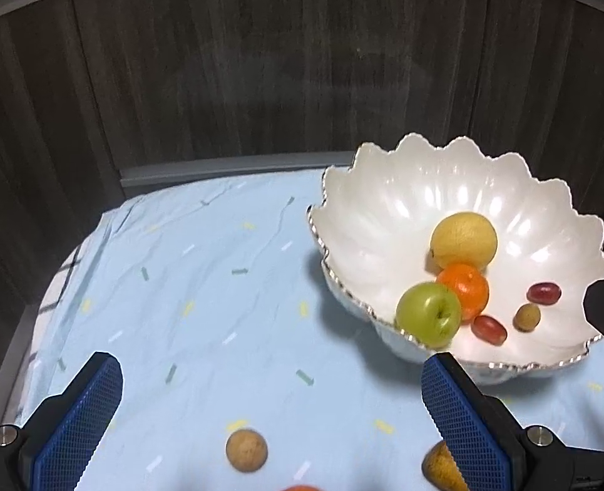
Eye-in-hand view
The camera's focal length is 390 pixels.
Operator: I want to know how far point (221, 291) is from point (437, 465). I need it in inches.
Robot: approximately 8.7 inches
Operator: What's the depth to point (4, 83) (inches)?
Robot: approximately 17.0 inches
Operator: What's the distance from my viewpoint to point (524, 485) (inches)?
Robot: approximately 2.2 inches
Operator: For this image, determine the depth of point (427, 299). I need it in inches.
Robot: approximately 10.0 inches
